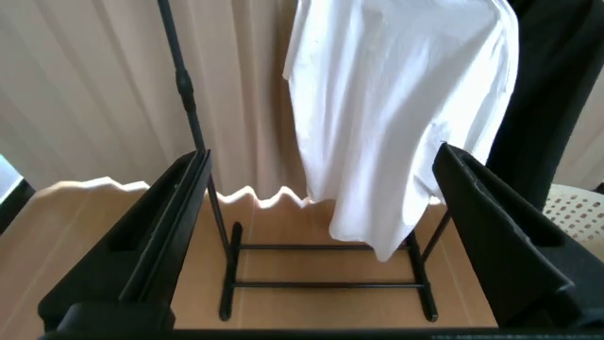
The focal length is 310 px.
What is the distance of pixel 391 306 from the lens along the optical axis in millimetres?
1182

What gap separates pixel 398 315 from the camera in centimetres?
115.5

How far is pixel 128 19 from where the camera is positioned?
0.65 m

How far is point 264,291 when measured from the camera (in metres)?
1.23
